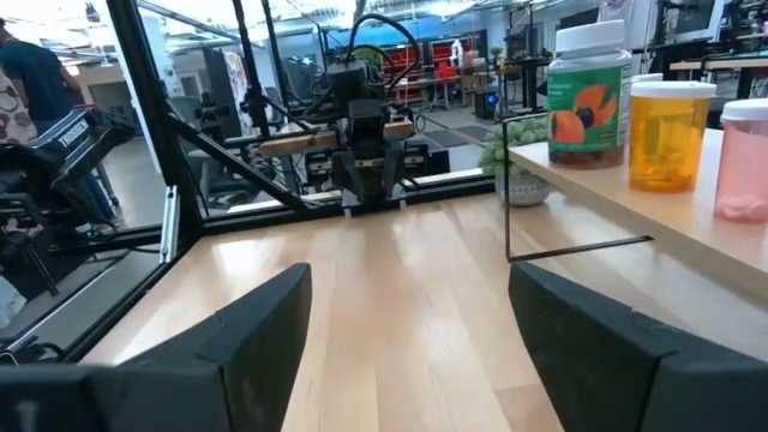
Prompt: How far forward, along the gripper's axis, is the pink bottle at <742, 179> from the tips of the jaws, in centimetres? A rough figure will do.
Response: The approach-axis offset between the TCP and the pink bottle at <742, 179> is 10 centimetres.

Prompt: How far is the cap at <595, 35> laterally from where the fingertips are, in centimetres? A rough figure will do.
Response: Lining my fingers up with the cap at <595, 35> takes a sideways move of 16 centimetres to the right.

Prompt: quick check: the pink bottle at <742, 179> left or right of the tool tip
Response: To line up with the pink bottle at <742, 179>, the gripper must shift right.

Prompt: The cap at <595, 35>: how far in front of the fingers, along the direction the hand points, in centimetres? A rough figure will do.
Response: Looking down the gripper's axis, the fingertips are behind the cap at <595, 35> by 24 centimetres.

